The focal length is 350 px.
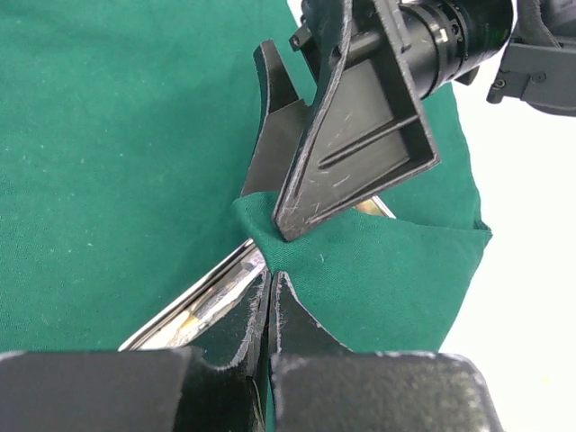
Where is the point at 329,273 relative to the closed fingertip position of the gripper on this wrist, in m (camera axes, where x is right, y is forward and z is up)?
(0.027, 0.034, -0.004)

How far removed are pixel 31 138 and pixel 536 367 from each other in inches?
20.05

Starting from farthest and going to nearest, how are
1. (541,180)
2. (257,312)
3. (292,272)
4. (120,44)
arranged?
(541,180) → (120,44) → (292,272) → (257,312)

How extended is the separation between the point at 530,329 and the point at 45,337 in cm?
45.3

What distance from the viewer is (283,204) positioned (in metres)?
0.15

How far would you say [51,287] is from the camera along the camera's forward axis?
219 millimetres

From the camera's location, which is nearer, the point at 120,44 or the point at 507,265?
the point at 120,44

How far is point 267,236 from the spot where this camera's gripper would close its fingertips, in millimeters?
21

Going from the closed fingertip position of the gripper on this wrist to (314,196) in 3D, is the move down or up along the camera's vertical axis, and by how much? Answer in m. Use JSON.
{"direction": "up", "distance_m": 0.034}

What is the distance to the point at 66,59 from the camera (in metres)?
0.27

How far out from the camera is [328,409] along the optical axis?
3.0 cm

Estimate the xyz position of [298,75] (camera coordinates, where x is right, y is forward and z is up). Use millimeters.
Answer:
(5, 368, 151)

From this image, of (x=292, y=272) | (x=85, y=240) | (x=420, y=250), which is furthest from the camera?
(x=420, y=250)

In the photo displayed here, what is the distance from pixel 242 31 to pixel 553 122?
0.53 m

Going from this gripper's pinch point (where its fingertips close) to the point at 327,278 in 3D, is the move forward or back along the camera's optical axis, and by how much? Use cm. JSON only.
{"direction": "forward", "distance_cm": 3.2}

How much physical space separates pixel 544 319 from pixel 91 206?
0.48 m

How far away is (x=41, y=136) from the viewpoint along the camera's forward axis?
0.25 m

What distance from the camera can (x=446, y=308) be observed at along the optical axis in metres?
0.27

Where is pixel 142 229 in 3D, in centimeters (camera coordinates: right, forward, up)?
(-11.0, 25.3, -0.8)

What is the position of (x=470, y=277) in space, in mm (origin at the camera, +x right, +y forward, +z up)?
(153, 303, -51)

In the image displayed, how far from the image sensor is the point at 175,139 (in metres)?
0.29

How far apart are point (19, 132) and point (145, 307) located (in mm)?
151

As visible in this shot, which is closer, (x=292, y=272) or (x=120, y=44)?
(x=292, y=272)

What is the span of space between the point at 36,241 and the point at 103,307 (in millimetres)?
60

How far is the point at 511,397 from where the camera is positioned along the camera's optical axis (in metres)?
0.34

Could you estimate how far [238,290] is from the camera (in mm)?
220

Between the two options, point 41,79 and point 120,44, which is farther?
point 120,44
